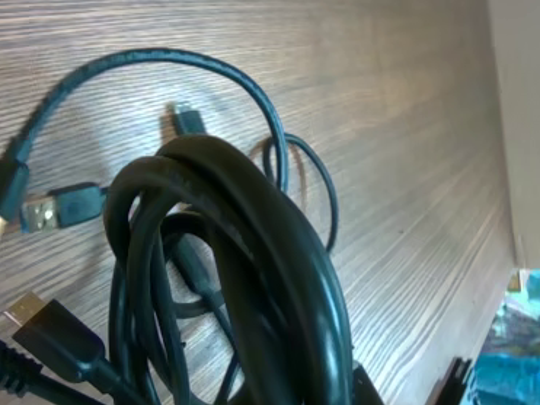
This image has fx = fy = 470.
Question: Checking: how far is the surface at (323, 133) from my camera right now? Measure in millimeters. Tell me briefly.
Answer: From where the picture was taken, the surface at (323, 133) is about 374 mm away.

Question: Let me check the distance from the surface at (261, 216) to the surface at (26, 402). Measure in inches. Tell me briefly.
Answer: The straight-line distance between the surface at (261, 216) and the surface at (26, 402) is 6.9 in.

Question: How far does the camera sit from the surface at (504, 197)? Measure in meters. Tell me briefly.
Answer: The surface at (504, 197) appears at a camera distance of 0.825 m.

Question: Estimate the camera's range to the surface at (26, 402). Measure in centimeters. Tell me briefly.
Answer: From where the picture was taken, the surface at (26, 402) is about 19.7 cm away.

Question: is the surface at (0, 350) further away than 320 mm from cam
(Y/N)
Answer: N.

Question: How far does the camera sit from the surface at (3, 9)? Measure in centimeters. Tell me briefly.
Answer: From where the picture was taken, the surface at (3, 9) is about 19.8 cm away.

